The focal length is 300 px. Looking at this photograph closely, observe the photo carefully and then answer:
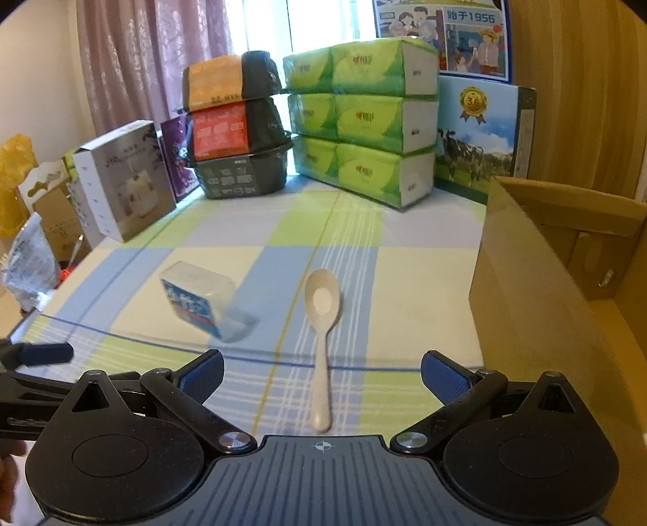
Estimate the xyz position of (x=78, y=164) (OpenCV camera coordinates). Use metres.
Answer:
(-0.445, -0.210, 0.389)

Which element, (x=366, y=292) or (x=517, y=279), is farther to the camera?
(x=366, y=292)

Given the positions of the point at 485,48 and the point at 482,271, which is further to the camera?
the point at 485,48

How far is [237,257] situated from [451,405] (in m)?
0.347

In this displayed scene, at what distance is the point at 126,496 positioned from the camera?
0.111ft

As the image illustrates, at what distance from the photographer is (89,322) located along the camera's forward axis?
30.2 centimetres

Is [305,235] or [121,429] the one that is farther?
[305,235]

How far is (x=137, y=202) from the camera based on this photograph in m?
0.449

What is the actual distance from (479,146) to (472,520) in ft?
1.569

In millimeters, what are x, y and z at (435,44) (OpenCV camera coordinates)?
(178, -372, 347)

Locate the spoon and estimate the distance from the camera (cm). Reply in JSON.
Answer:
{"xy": [321, 319], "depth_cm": 27.4}

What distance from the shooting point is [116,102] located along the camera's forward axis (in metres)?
1.227

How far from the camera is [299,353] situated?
9.95 inches

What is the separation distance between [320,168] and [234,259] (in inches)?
9.93

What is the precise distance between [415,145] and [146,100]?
4.904 ft

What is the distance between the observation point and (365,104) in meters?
0.376

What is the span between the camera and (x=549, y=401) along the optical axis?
67 millimetres

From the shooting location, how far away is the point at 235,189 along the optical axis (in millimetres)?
514
